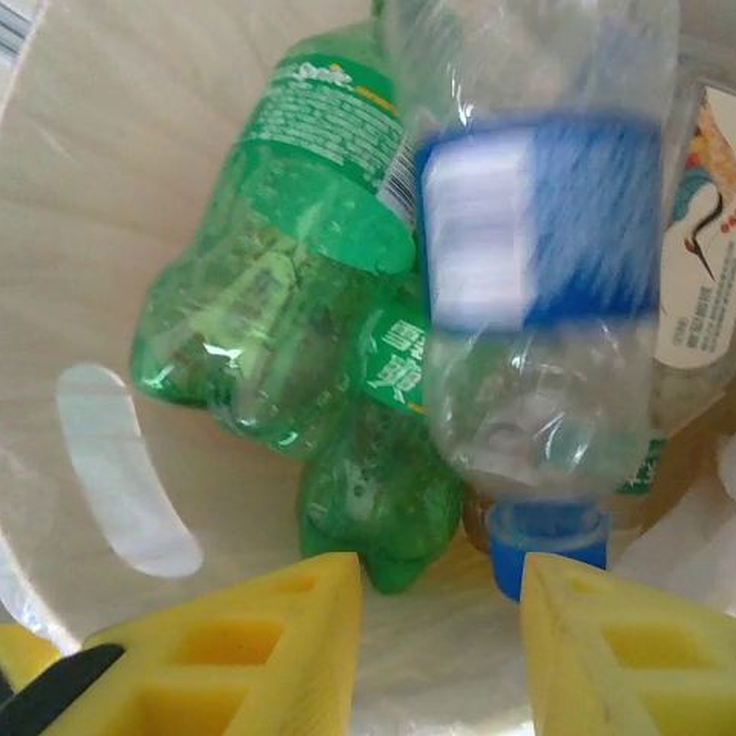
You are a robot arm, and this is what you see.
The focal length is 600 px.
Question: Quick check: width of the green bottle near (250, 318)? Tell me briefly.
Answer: Around 0.056 metres across.

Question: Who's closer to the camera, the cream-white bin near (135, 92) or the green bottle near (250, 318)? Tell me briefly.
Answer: Closer: the green bottle

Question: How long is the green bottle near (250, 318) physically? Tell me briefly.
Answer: I make the green bottle near (250, 318) about 0.100 metres.

